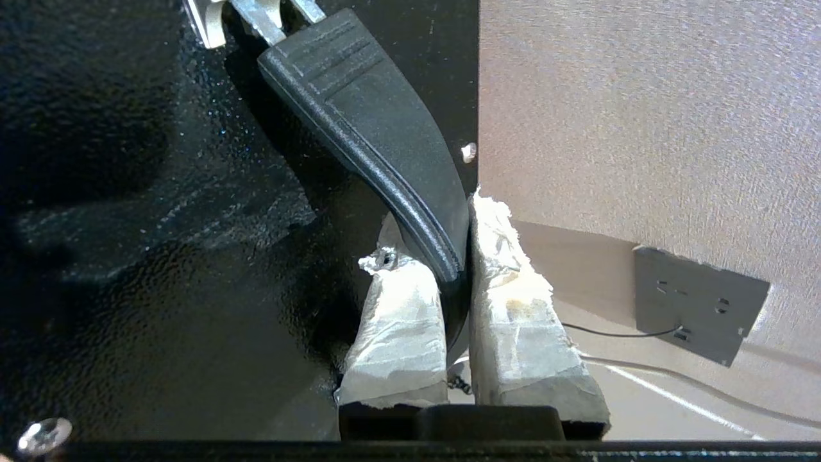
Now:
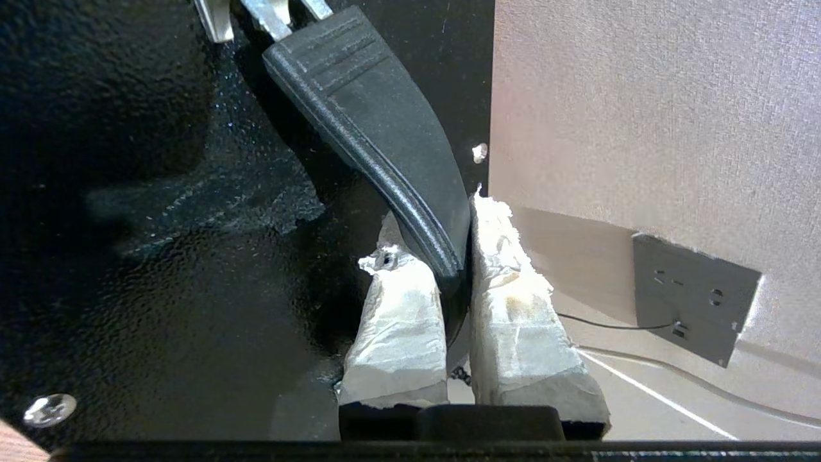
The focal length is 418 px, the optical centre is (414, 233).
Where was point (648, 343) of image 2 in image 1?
[650, 349]
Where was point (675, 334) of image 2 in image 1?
[677, 337]
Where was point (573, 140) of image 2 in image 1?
[569, 158]
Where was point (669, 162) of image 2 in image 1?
[675, 180]
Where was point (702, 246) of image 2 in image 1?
[707, 258]
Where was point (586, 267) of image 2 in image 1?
[584, 276]
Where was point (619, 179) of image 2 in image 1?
[619, 195]
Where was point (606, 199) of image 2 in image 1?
[605, 215]
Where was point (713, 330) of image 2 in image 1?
[718, 335]
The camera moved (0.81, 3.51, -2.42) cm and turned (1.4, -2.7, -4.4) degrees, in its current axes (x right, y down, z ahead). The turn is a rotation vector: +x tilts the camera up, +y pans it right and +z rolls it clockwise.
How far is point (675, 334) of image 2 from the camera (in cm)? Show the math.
In image 1: (677, 337)
Lens distortion: small
Corrected for the turn = (677, 337) rotated by (-1.4, 2.7, 4.4) degrees = (698, 373)
Disparity in y = 373 − 334 = 39 px
Pixels from centre = 373 − 233 = 140 px
Depth = (focal length × move down − pixels from centre × move ahead) / disparity = (418 × 3.51 − 140 × (-2.42)) / 39 = (1467.18 − (-338.8)) / 39 = 1805.98 / 39 = 46.3 cm
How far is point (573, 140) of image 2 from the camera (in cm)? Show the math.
In image 1: (569, 158)
Lens distortion: small
Corrected for the turn = (569, 158) rotated by (-1.4, 2.7, 4.4) degrees = (596, 180)
Disparity in y = 180 − 140 = 40 px
Pixels from centre = 180 − 233 = -53 px
Depth = (focal length × move down − pixels from centre × move ahead) / disparity = (418 × 3.51 − (-53) × (-2.42)) / 40 = (1467.18 − 128.26) / 40 = 1338.92 / 40 = 33.5 cm
